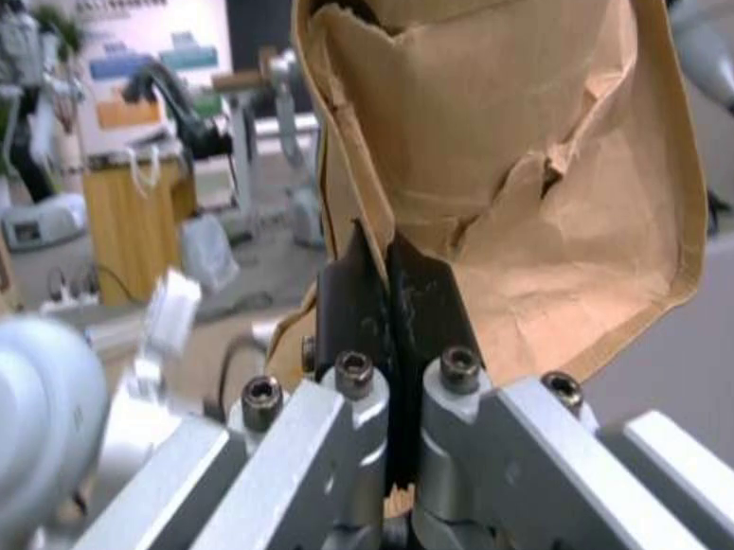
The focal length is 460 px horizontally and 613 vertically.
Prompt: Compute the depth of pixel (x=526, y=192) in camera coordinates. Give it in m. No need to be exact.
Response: 0.18 metres

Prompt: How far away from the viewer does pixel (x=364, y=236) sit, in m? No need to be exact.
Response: 0.14 metres

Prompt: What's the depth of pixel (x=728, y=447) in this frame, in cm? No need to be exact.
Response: 90 centimetres

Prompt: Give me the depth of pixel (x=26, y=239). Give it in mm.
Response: 2676 millimetres

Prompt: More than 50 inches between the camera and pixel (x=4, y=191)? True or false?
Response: True

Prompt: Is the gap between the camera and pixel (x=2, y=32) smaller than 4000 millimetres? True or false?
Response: True

